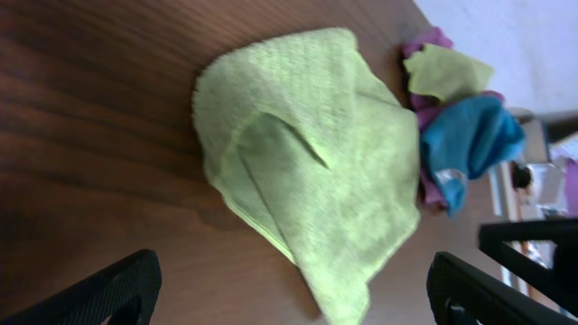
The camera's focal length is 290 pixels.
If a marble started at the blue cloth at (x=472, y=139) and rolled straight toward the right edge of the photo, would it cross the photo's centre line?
no
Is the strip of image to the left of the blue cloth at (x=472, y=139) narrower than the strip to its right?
no
